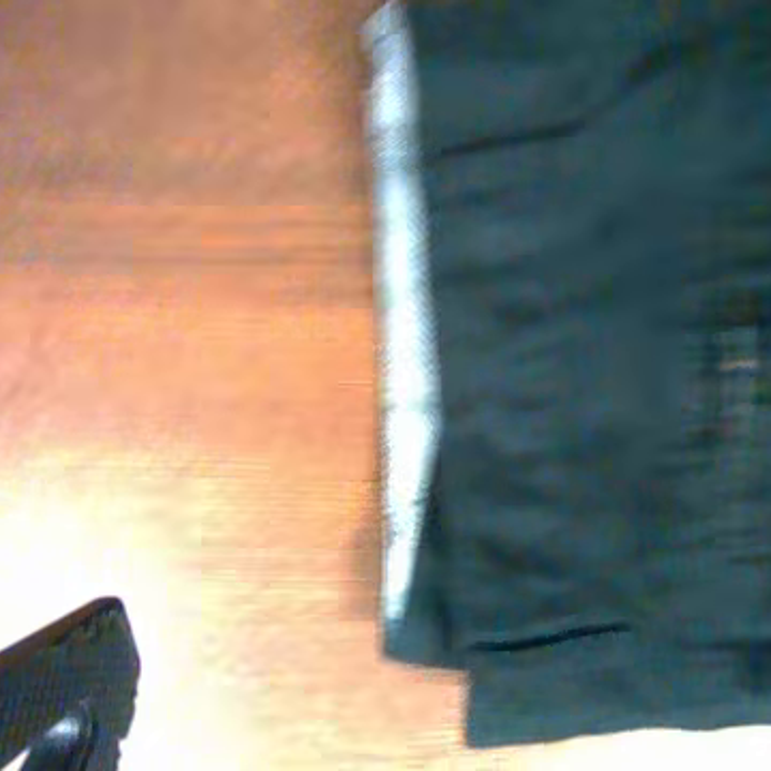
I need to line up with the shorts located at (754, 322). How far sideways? It comes to 9.4 centimetres to the right.
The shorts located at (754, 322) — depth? 23.3 centimetres or so.
